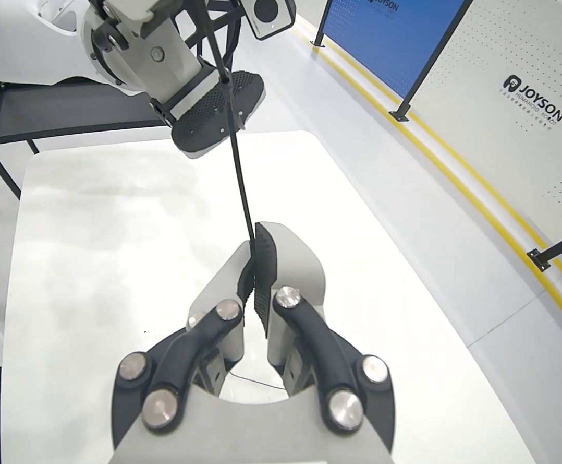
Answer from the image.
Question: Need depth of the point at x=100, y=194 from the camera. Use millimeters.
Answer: 372 mm

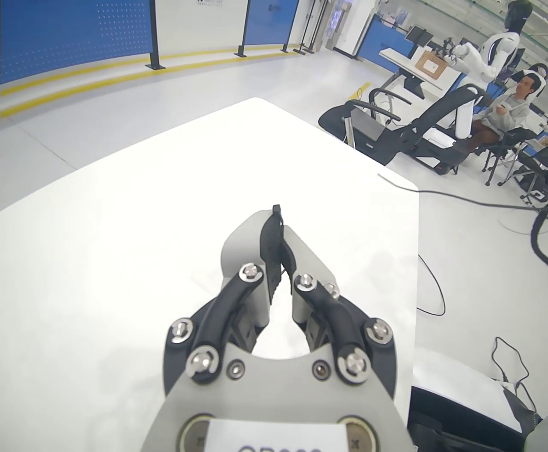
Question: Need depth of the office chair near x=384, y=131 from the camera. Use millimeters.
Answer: 1143 mm

